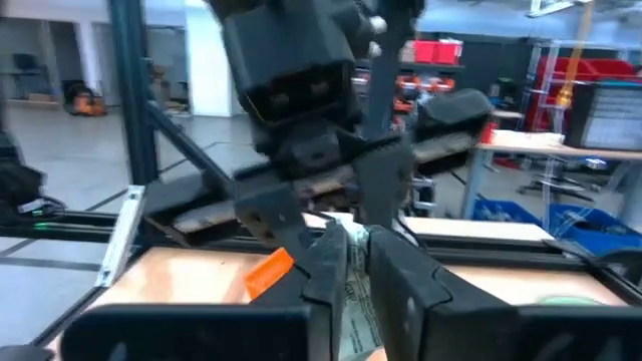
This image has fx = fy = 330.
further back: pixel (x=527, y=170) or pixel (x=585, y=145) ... pixel (x=527, y=170)
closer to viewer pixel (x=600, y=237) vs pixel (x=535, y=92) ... pixel (x=600, y=237)
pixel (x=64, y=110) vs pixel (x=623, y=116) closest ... pixel (x=623, y=116)
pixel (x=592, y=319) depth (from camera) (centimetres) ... 3
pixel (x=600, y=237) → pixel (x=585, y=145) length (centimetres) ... 65
